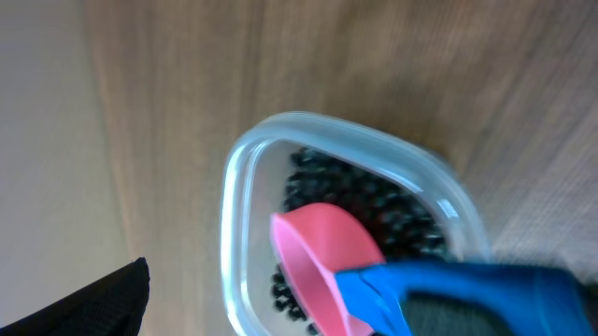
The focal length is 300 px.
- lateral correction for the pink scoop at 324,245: right
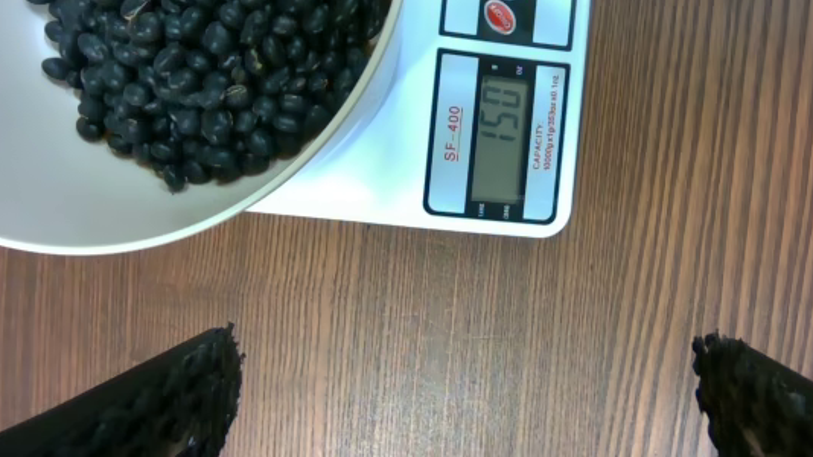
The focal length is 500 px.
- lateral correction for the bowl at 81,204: left
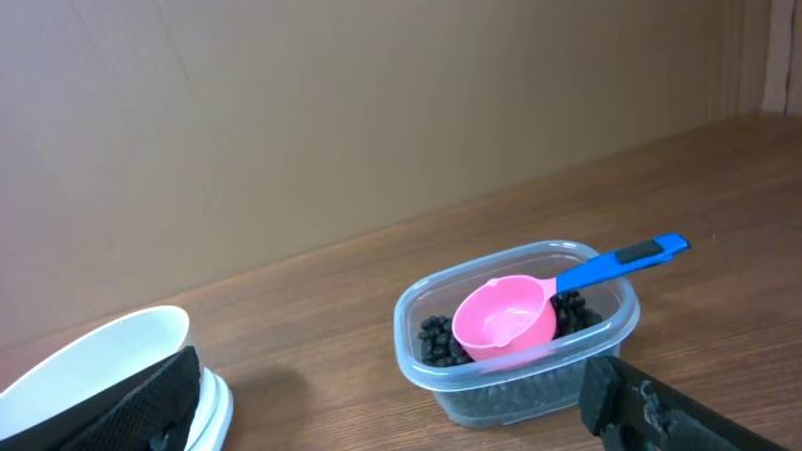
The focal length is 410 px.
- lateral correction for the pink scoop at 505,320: right
